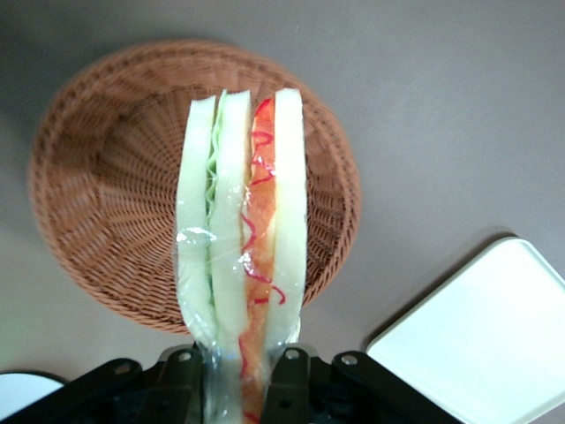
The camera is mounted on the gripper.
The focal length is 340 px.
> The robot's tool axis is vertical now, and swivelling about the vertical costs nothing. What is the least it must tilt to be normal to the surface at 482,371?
0 degrees.
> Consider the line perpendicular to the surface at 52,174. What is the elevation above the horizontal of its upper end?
38 degrees.
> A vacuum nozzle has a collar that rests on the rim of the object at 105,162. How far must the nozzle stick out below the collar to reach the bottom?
47 millimetres.
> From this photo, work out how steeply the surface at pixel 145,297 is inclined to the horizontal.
57 degrees.
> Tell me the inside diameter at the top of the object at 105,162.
264 millimetres.
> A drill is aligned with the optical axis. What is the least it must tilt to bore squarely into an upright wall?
64 degrees.
